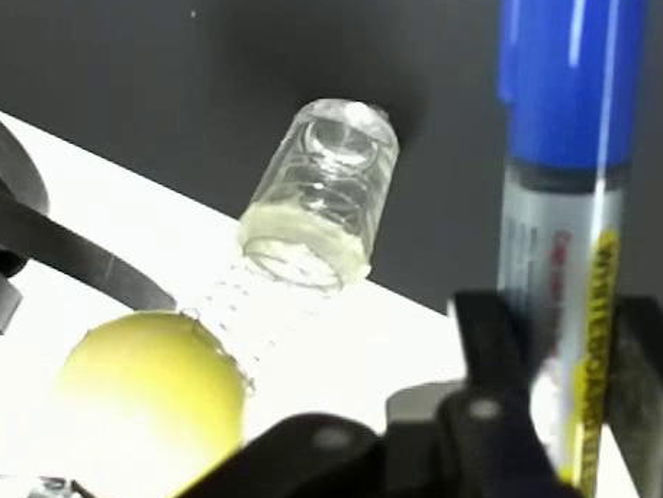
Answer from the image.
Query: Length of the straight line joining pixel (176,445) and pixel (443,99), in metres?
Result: 0.180 metres
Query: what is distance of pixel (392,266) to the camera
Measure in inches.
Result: 21.9 inches
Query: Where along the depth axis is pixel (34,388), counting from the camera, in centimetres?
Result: 83.2 centimetres
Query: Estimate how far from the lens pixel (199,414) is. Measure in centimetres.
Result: 37.7 centimetres
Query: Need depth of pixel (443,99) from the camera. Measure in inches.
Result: 17.5 inches
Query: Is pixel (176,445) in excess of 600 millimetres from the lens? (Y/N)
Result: N
